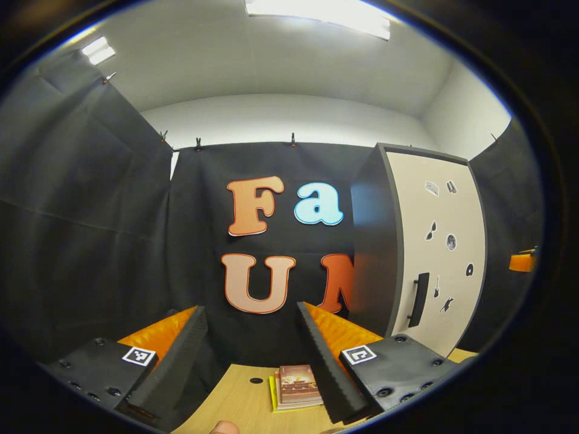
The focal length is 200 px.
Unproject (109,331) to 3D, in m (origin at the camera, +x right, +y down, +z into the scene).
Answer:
(-0.584, 0.462, 0.315)

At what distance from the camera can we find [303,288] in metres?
0.789

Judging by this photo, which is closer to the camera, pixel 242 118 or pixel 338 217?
pixel 338 217

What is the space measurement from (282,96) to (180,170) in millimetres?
1655

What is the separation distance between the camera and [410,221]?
0.363m

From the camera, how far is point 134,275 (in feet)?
1.797

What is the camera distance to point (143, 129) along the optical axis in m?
0.612

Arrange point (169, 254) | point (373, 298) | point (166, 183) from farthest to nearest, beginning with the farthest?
point (166, 183) → point (169, 254) → point (373, 298)

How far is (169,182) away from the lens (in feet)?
3.039

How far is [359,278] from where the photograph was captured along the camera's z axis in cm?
60.7

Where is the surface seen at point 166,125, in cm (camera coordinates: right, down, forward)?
(-134.9, -124.3, 164.8)

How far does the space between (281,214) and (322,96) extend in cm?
199.9

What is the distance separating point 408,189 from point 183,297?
3.293ft

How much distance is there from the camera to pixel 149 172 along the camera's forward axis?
724 mm

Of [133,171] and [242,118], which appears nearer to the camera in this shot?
[133,171]

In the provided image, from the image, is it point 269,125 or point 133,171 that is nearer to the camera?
point 133,171

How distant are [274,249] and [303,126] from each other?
144.7 centimetres

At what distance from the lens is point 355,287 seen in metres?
0.629

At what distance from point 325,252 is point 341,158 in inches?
24.31

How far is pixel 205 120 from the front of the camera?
5.486ft

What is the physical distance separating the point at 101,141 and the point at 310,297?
1.085 metres

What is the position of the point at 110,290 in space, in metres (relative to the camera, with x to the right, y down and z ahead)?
(-0.597, 0.294, 0.396)

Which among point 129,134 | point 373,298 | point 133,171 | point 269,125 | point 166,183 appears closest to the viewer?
point 373,298
